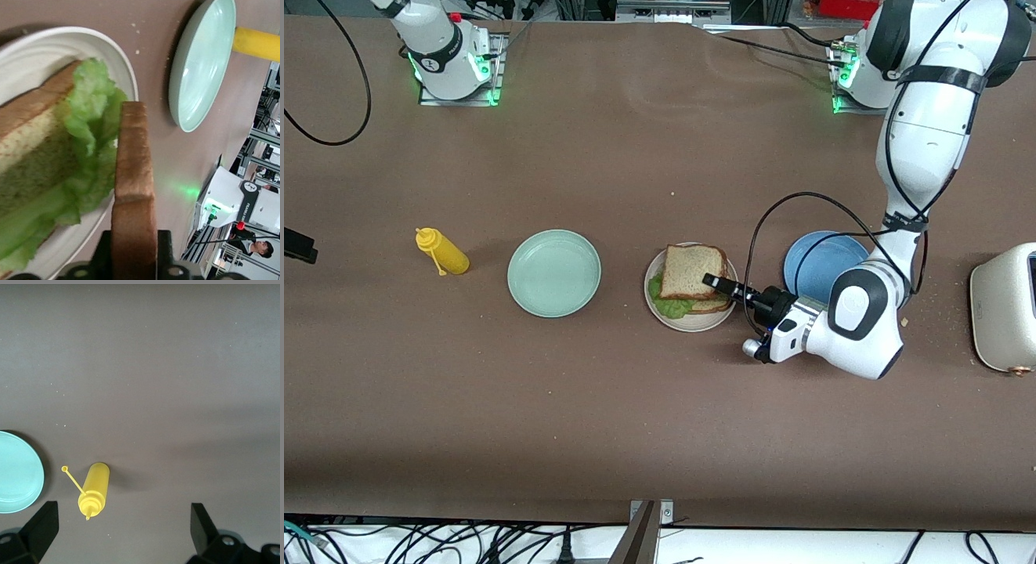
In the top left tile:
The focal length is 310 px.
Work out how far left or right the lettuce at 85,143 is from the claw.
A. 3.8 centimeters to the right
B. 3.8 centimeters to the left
B
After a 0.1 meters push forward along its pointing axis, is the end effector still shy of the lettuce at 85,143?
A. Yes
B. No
B
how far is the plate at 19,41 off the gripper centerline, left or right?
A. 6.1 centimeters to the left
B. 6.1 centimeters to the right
A
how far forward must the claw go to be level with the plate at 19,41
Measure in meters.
0.005 meters.
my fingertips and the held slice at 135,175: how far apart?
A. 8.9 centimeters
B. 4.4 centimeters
B
